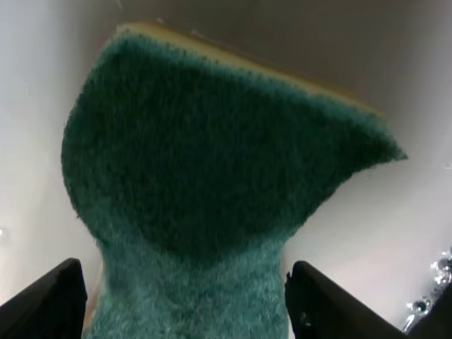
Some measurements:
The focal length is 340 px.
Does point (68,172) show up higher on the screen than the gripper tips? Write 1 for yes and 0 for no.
1
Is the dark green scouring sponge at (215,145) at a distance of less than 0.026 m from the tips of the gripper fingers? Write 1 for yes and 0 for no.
0
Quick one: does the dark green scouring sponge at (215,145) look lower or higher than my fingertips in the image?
higher
